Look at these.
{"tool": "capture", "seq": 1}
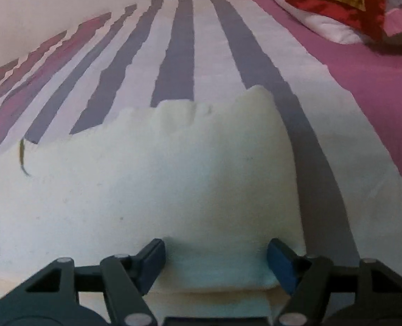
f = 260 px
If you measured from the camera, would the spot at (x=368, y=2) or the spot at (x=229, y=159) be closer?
the spot at (x=229, y=159)

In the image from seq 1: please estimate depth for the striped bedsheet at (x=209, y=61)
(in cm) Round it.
34 centimeters

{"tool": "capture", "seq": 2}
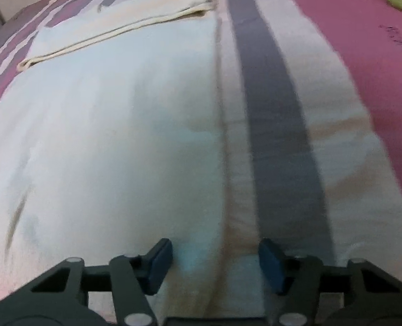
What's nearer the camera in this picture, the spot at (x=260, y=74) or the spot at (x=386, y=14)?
the spot at (x=260, y=74)

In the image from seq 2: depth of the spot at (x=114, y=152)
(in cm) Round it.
21 centimeters

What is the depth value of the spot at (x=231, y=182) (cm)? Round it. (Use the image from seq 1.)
17 centimeters

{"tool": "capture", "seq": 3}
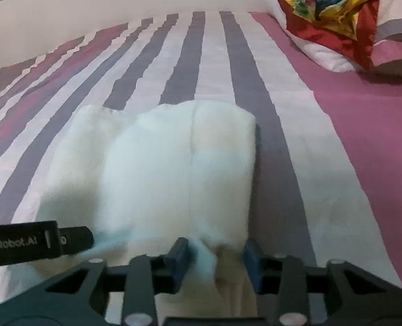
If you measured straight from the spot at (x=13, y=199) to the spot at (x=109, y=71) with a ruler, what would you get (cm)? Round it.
36 centimeters

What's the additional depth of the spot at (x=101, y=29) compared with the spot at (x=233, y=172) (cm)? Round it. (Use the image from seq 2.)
21 centimeters

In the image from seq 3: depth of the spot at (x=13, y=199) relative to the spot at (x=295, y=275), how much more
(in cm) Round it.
17 centimeters

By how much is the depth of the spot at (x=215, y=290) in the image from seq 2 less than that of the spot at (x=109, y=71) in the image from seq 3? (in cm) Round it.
38 centimeters

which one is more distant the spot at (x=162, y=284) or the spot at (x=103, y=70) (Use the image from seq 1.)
the spot at (x=103, y=70)

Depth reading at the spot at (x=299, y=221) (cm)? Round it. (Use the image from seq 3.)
19 centimeters

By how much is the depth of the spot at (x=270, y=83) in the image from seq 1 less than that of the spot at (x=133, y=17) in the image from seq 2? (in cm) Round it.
12 centimeters

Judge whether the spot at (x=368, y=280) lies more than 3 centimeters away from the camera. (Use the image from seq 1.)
yes

